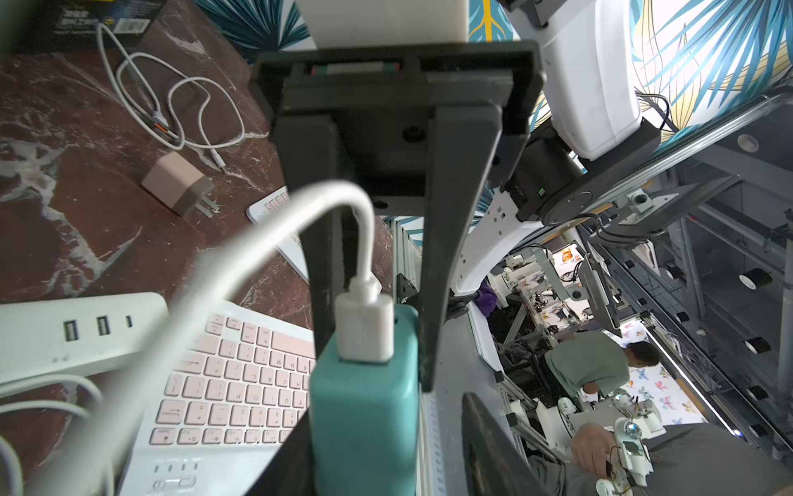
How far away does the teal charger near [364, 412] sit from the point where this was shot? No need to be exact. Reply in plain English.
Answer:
Depth: 6 cm.
